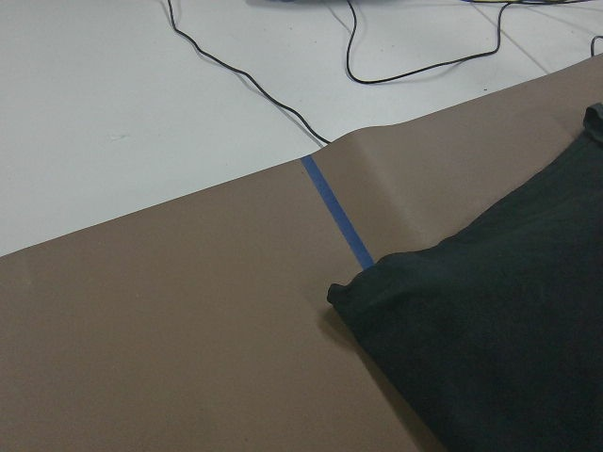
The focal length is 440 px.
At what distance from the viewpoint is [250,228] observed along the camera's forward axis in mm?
346

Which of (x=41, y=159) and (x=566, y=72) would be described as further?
(x=41, y=159)

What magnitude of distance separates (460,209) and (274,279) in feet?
0.53

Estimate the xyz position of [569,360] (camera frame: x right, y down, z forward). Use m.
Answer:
(0.174, 0.086, 0.284)

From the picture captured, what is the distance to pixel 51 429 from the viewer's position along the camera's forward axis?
0.27m

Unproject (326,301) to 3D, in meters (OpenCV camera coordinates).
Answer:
(0.018, 0.053, 0.317)

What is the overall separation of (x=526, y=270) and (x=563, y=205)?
0.08 meters

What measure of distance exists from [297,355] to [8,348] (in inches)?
7.70

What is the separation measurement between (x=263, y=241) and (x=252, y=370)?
98 millimetres

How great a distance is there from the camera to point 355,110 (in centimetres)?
56.4

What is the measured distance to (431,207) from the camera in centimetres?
35.8

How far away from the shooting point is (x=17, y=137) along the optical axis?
532 millimetres

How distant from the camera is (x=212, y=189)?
1.197 ft

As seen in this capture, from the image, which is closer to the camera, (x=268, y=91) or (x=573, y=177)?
(x=573, y=177)

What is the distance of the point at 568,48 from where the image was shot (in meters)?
0.64

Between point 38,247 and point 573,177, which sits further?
point 573,177

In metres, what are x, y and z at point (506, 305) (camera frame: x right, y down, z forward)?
(0.137, 0.051, 0.293)

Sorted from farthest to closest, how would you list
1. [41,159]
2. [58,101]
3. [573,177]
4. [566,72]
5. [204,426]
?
1. [58,101]
2. [41,159]
3. [566,72]
4. [573,177]
5. [204,426]

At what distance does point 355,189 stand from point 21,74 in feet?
1.69

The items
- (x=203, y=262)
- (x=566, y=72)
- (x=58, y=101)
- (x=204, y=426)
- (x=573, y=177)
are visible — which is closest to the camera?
(x=204, y=426)

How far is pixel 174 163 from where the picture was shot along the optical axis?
1.685ft

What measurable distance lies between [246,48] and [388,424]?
0.54m

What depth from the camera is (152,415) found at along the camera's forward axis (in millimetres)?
275
